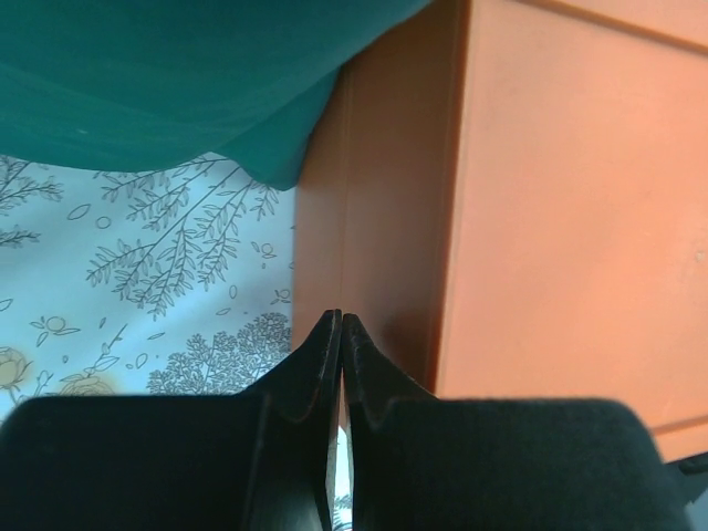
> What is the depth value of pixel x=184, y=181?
22.1cm
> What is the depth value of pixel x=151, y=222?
21.9cm
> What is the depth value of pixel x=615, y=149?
13.0cm
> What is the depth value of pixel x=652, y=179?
13.9cm
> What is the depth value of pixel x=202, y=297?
23.5cm
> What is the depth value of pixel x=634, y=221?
13.9cm
